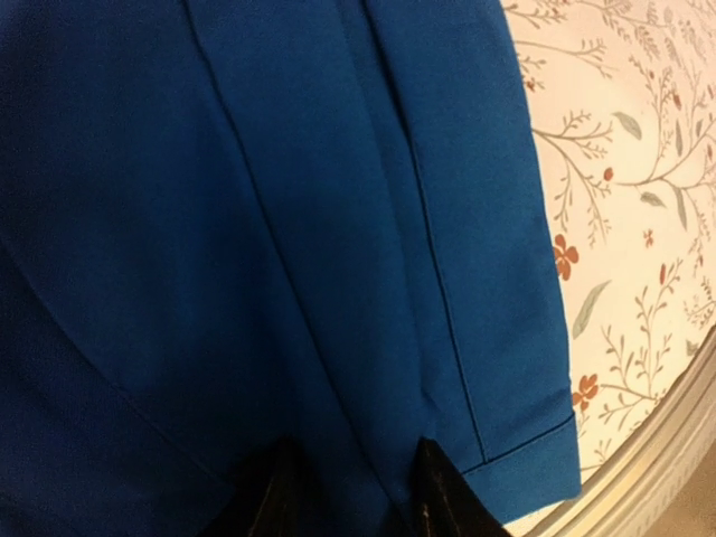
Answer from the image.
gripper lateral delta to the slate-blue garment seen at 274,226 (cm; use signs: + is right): -1.8
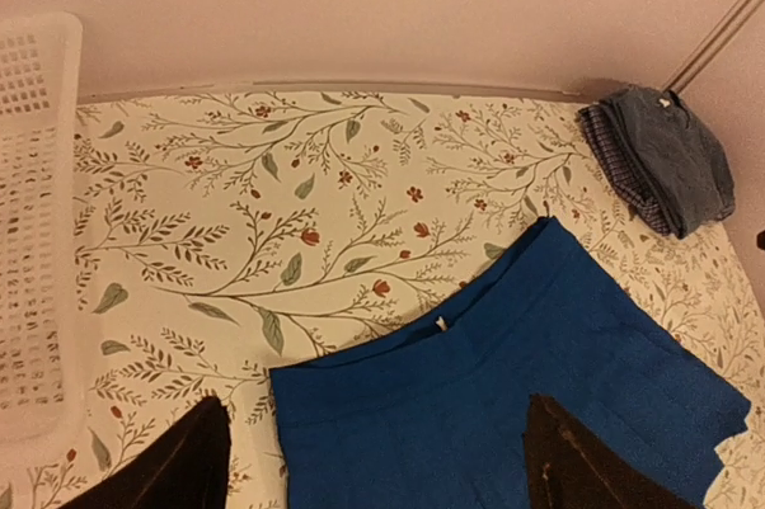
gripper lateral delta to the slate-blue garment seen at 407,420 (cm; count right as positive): 2.3
